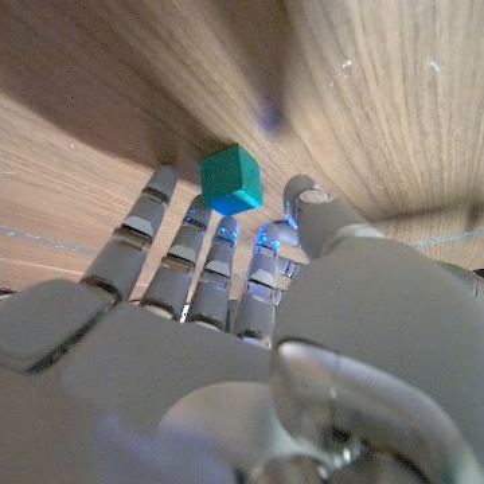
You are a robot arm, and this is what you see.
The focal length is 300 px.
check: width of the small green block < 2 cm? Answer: no
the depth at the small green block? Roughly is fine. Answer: roughly 16 cm
